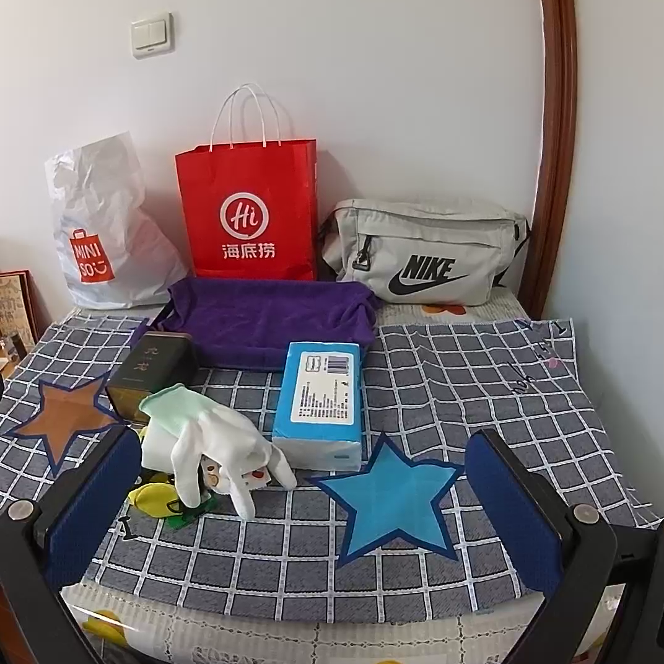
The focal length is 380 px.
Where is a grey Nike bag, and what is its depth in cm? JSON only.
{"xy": [414, 252], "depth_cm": 63.2}
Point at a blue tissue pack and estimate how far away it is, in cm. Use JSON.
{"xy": [318, 414], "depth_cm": 38.7}
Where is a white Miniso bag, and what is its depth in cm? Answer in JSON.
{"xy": [115, 257], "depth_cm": 59.9}
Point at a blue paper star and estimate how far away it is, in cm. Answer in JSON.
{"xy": [394, 495], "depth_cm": 35.5}
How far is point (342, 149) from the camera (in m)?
0.684
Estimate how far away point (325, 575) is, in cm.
28.6
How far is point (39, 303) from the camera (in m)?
0.906
